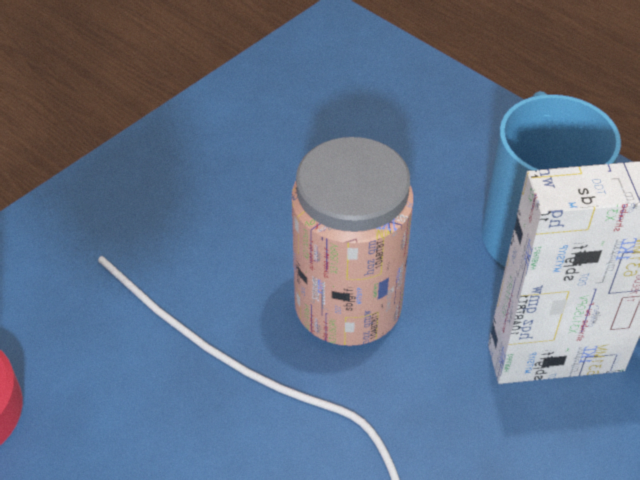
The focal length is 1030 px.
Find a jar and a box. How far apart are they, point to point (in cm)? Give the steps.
Jar: at (350, 239), depth ≈ 64.7 cm
Box: at (571, 276), depth ≈ 63.3 cm
Difference across the image ≈ 13.7 cm
Depth difference = 64.7 − 63.3 = 1.4 cm
Straight-line distance = √(difference across the image² + depth difference²) = √(13.7² + 1.4²) = 13.8 cm
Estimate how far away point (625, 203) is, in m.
0.586
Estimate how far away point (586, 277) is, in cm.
63.5
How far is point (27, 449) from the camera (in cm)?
68.8
